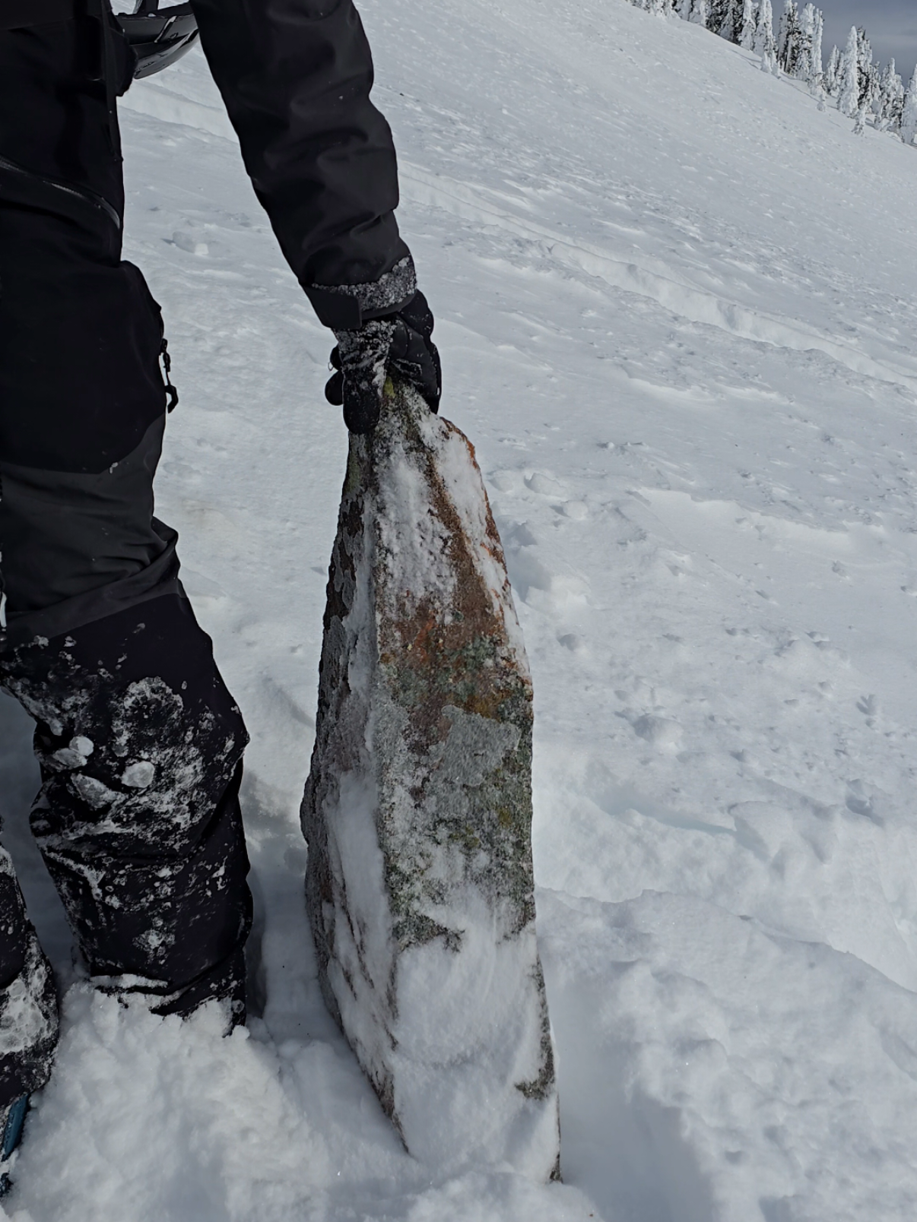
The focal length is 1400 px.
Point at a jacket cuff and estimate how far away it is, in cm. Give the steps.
Position in the image: (363, 297)
Opposite edges: (315, 311), (416, 281)
Size in pixels = √((416 - 315)² + (311 - 281)²) = 105 px
True size ≈ 9.7 cm
Distance from the camera = focal length × true size / size in pixels = 1400 × 9.7 / 105 = 129.3 cm
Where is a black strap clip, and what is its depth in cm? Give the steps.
Position in the image: (168, 375)
Opposite edges: (163, 337), (172, 409)
Size in pixels = √((172 - 163)² + (409 - 337)²) = 73 px
True size ≈ 7.2 cm
Distance from the camera = focal length × true size / size in pixels = 1400 × 7.2 / 73 = 138.1 cm
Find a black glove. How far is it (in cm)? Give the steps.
Position in the image: (384, 358)
Opposite edges: (335, 406), (432, 317)
Size in pixels = √((432 - 335)² + (406 - 317)²) = 132 px
True size ≈ 12.7 cm
Distance from the camera = focal length × true size / size in pixels = 1400 × 12.7 / 132 = 134.7 cm
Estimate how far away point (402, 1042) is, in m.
1.385
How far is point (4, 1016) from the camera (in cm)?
128.4
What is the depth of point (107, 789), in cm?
129.0
